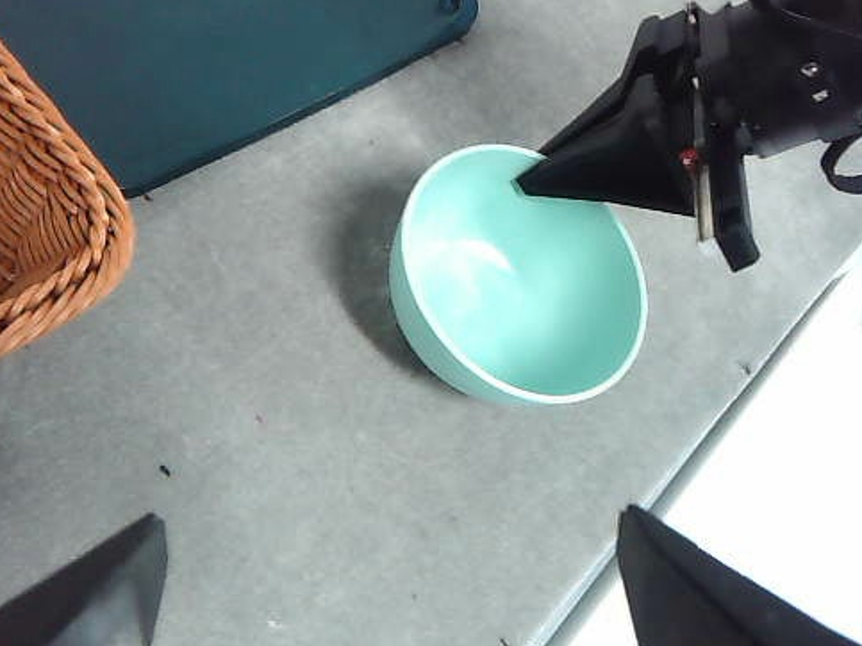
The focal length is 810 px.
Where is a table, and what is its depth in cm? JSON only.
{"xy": [311, 498], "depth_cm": 33.3}
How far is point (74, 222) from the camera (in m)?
0.283
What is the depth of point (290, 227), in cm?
37.9
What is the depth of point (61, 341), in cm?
31.9
